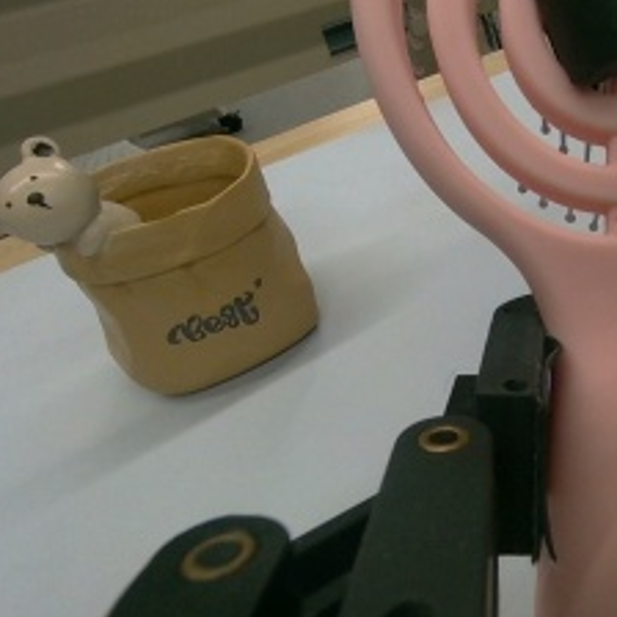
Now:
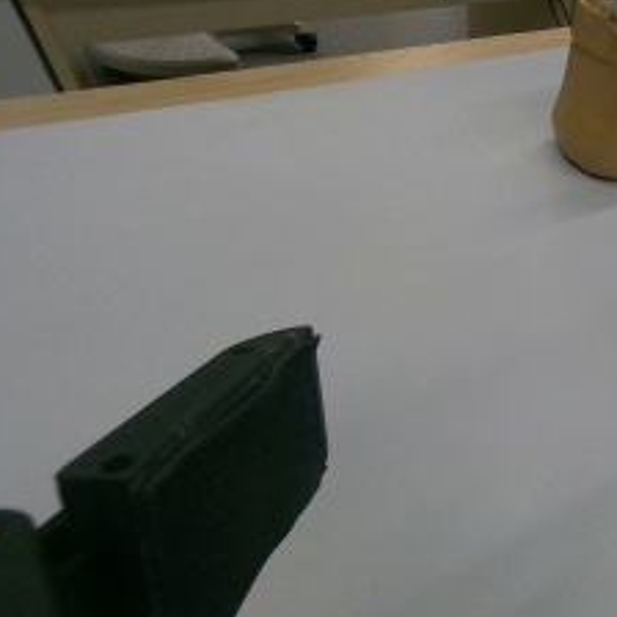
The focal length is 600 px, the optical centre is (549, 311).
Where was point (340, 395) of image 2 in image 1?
out of view
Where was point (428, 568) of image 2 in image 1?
out of view
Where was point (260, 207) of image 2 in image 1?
out of view
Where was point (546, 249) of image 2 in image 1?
[18, 553]
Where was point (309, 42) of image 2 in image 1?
[235, 122]
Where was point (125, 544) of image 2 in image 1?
on the gripper
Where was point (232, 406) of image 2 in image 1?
on the gripper
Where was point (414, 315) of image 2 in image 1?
out of view
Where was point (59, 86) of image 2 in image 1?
out of view
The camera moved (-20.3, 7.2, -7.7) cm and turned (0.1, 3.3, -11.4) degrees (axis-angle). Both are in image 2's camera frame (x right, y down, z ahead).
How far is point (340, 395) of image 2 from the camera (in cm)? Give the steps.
In image 1: out of view, so can't triangulate
Depth by eye ≈ 19.9 cm
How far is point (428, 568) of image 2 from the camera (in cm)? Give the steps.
In image 1: out of view, so can't triangulate
Depth by eye ≈ 15.8 cm
